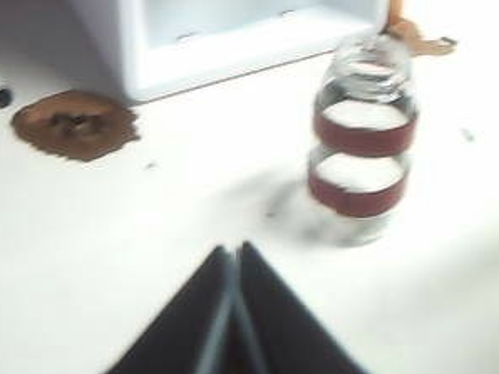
Input: Tell me the distance from the viewpoint to the bottle located at 367,103. Report lengths in cm. Just the number.
Output: 45.3
Input: How wide is the bottle located at 367,103, for grasping purposes? Report lengths in cm. Just the number.
Output: 5.9
Input: What is the longest dimension of the bottle located at 367,103? Report lengths in cm. Just the number.
Output: 14.1
